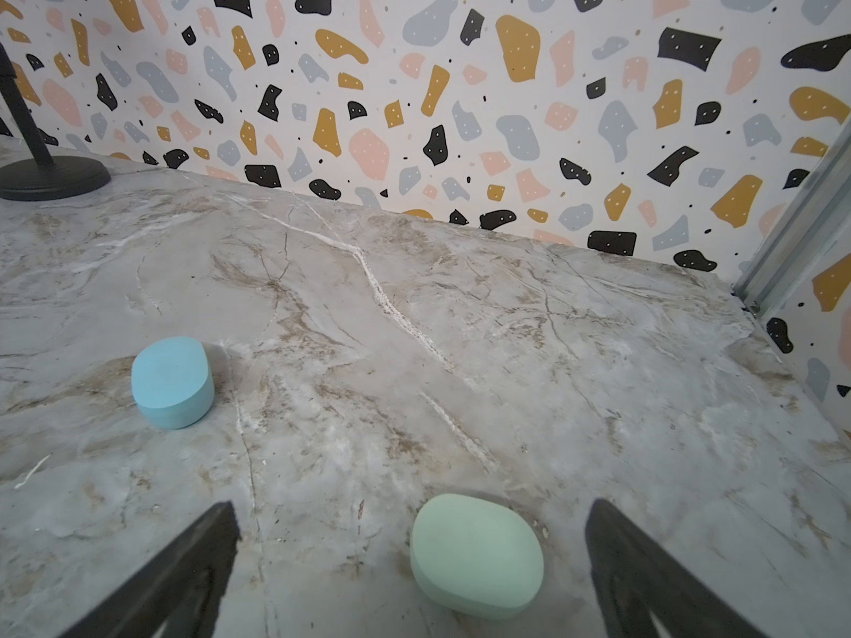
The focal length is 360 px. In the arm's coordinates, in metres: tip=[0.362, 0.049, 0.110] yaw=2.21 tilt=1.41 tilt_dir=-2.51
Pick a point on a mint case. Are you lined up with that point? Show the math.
Mint case: pixel (476, 552)
Going straight down, the gripper lands: below the picture
Gap right in the picture ≈ 0.034 m
Gap up in the picture ≈ 0.026 m
Picture right, in the arm's axes = (cos(yaw), sin(yaw)) = (cos(2.21), sin(2.21)) = (-0.597, 0.803)
Picture up, in the arm's axes = (-sin(yaw), cos(yaw)) = (-0.803, -0.597)
Move = gap right × picture right + gap up × picture up = 0.034 × (-0.597, 0.803) + 0.026 × (-0.803, -0.597) = (-0.041, 0.012) m
New position = tip + move = (0.362, 0.049) + (-0.041, 0.012) = (0.321, 0.061) m
Length of the move = √((-0.041)² + 0.012²) = 0.043 m
Lined up (within 0.02 m)? 0.043 ≥ 0.02, so no
